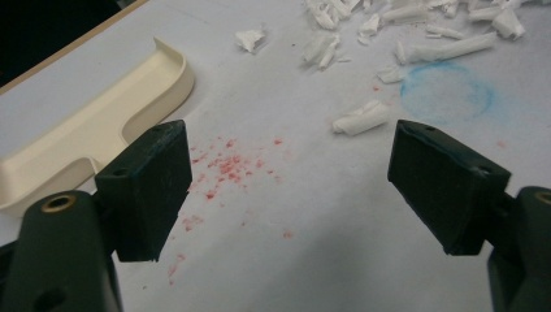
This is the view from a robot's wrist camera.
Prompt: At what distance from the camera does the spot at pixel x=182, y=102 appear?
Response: 21.9 centimetres

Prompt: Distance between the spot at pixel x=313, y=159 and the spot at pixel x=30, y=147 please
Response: 24.8 centimetres

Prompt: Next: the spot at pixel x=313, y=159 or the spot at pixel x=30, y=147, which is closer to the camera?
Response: the spot at pixel x=313, y=159

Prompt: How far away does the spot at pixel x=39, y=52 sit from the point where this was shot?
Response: 142.9 centimetres

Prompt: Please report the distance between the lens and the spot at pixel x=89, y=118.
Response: 24.6 centimetres

